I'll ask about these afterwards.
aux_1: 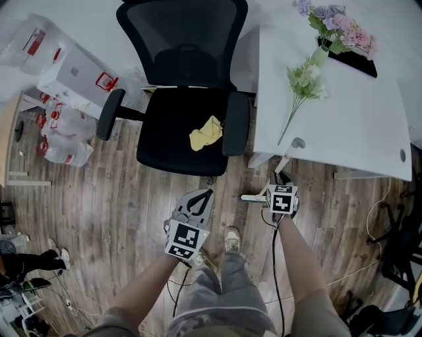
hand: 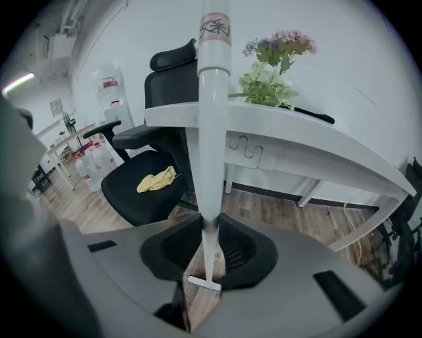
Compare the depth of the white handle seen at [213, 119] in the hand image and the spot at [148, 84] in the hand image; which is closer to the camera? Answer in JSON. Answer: {"result": "white handle seen at [213, 119] in the hand image"}
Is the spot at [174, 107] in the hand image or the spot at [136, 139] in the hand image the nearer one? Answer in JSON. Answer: {"result": "spot at [174, 107] in the hand image"}
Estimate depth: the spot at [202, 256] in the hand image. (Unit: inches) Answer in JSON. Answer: {"result_in": 21.2}
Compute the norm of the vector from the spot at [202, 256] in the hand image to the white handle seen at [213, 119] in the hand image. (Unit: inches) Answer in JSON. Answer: {"result_in": 31.3}
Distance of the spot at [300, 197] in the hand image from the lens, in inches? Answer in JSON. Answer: {"result_in": 30.4}
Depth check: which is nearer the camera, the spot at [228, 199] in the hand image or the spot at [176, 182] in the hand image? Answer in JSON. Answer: {"result": "spot at [176, 182] in the hand image"}
